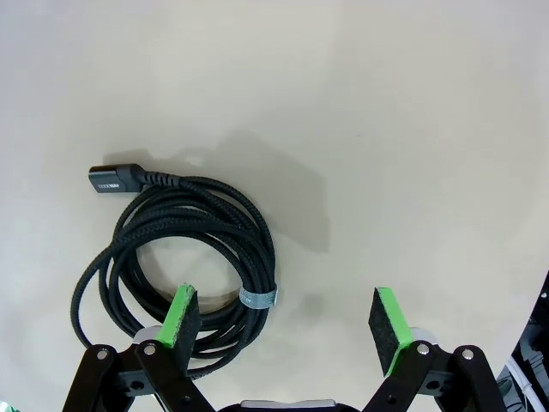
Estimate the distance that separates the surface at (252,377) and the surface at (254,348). ~3.3 centimeters
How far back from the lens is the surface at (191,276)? ~19.0 centimeters
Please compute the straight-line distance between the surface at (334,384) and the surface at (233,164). ~18.9 centimeters
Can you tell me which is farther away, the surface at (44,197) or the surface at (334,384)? the surface at (334,384)
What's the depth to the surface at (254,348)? ~21.1 centimeters
